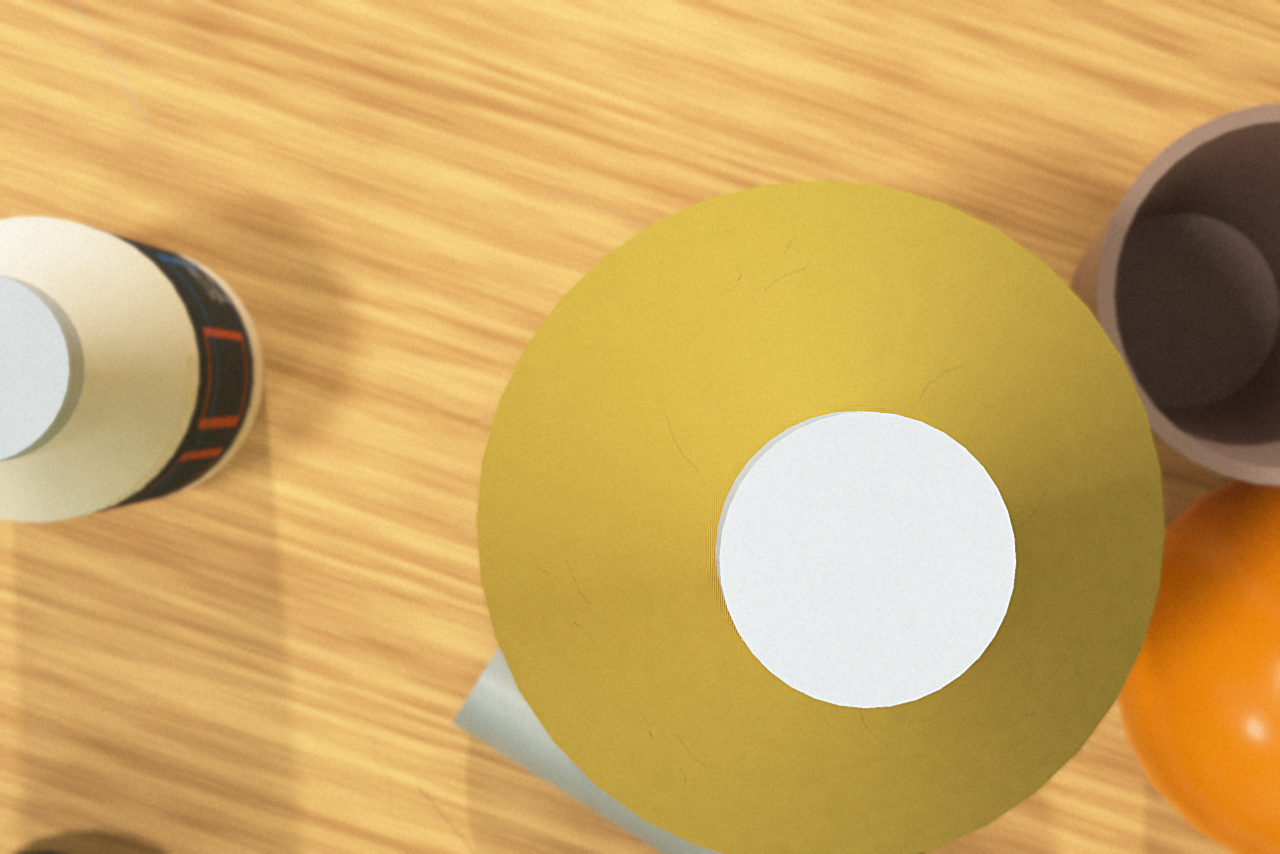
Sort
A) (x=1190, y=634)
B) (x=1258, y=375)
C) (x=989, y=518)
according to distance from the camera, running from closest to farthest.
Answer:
(x=989, y=518) → (x=1190, y=634) → (x=1258, y=375)

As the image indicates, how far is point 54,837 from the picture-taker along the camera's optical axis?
0.611 m

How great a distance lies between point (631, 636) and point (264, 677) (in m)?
0.278

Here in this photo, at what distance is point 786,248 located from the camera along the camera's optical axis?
360 millimetres

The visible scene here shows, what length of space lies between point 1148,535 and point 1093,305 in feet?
0.493

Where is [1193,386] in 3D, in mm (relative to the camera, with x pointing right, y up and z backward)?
(113, 8, -606)

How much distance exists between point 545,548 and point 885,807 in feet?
0.171

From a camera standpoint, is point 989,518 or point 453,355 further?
point 453,355

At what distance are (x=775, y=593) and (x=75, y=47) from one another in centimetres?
34.9

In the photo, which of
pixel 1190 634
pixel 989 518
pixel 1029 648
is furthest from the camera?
pixel 1190 634

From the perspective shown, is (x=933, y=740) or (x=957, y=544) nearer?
(x=957, y=544)

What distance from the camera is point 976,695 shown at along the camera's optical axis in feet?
1.115

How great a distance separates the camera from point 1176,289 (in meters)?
0.606

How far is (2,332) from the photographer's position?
46.0cm

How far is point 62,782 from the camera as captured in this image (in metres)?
0.611

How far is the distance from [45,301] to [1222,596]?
0.223 m

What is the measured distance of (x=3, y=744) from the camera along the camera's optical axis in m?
0.611

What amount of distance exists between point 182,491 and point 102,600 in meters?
0.028

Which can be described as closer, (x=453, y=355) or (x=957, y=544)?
(x=957, y=544)

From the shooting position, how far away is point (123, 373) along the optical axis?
0.489 m

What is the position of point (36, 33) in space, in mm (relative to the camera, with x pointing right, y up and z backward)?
(-124, 81, -609)

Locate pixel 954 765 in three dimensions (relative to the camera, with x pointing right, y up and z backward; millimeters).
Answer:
(38, -41, -354)

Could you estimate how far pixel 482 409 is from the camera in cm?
61.0
